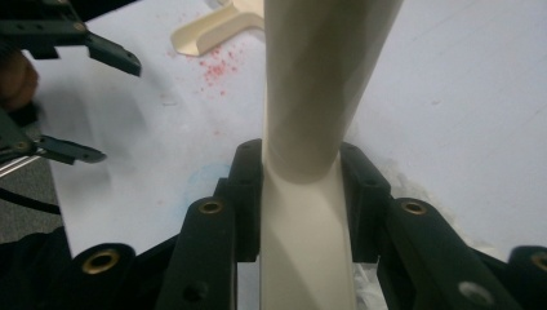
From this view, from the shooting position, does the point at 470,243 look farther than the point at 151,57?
No

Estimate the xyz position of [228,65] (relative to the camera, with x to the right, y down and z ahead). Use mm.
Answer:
(-44, -89, 279)

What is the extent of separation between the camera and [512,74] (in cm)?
24.1

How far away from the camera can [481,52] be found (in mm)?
258

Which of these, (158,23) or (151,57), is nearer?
(151,57)

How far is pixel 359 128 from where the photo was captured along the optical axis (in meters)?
0.224

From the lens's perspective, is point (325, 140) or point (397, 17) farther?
point (397, 17)

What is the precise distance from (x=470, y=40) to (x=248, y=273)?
0.953ft

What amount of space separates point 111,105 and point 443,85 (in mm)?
301

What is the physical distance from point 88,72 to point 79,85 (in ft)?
0.060

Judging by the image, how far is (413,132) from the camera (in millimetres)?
218

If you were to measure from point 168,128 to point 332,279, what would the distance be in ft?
0.683

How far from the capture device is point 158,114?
254 millimetres

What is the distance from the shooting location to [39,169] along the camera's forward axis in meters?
1.041

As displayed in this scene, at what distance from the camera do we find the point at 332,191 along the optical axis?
0.090 metres

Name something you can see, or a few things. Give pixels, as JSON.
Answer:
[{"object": "brush", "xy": [316, 97]}]

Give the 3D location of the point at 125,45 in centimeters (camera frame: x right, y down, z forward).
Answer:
(-16.4, -12.1, 31.1)

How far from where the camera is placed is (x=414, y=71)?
0.253 metres
